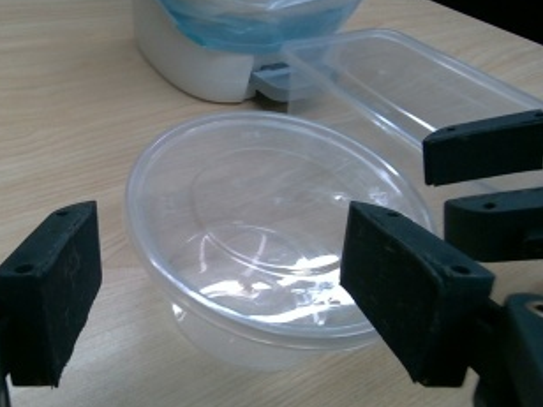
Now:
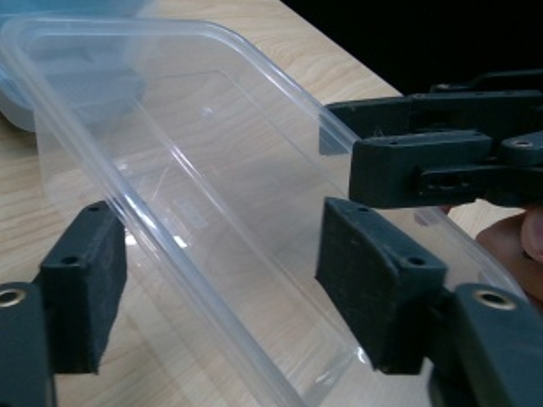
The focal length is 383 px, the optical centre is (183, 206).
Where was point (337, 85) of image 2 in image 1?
[508, 67]
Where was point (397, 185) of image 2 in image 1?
moved
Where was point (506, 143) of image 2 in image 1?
moved
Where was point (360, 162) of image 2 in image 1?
moved
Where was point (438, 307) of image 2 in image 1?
on the gripper
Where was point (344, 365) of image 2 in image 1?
hidden
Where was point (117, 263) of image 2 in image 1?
on the gripper
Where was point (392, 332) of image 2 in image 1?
on the gripper
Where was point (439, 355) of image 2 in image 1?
on the gripper
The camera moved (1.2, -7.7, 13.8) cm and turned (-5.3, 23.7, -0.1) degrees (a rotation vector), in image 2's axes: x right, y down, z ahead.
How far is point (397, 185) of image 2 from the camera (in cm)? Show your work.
Same point in image 1: it moved, so can't triangulate
Estimated depth ≈ 11.3 cm
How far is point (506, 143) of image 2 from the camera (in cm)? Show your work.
Same point in image 1: it moved, so can't triangulate
Estimated depth ≈ 11.6 cm
